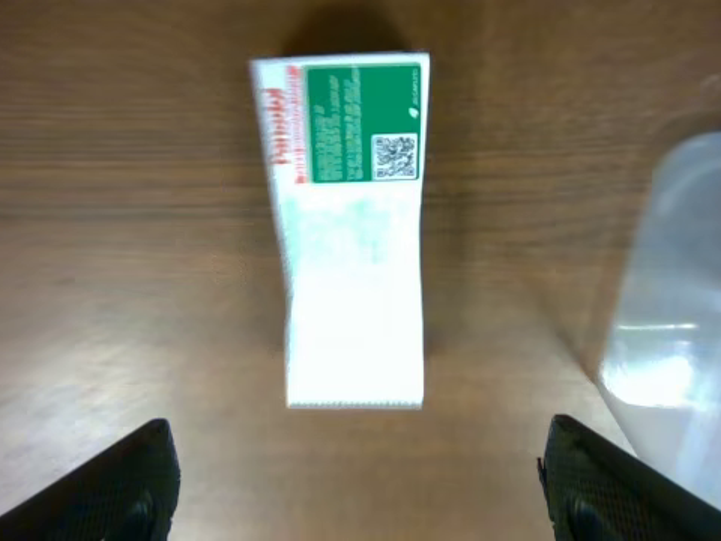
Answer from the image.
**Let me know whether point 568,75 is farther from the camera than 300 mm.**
nope

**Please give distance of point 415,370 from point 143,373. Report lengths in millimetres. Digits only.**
119

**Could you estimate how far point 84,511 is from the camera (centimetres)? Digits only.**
6.5

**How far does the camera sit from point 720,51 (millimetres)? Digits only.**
156

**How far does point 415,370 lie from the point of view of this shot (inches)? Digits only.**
6.9

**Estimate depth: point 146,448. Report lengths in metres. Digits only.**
0.083

